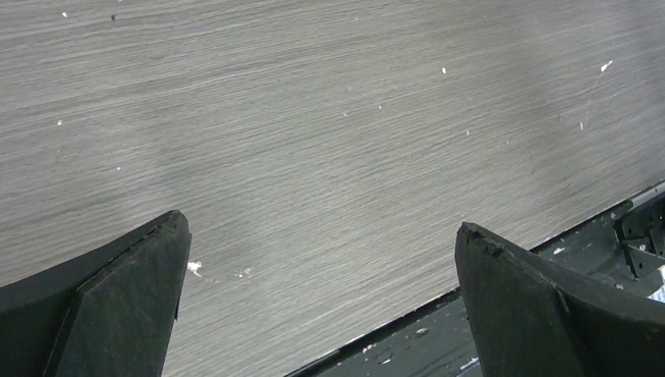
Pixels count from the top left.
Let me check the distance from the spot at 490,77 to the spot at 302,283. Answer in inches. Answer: About 10.7 inches apart.
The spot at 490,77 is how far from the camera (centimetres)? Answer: Approximately 43.2 centimetres.
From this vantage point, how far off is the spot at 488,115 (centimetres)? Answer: It's about 42.7 centimetres away.
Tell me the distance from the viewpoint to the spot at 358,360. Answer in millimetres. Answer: Maybe 354 millimetres.
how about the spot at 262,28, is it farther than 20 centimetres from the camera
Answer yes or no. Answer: Yes
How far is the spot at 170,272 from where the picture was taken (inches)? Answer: Close to 5.1 inches.
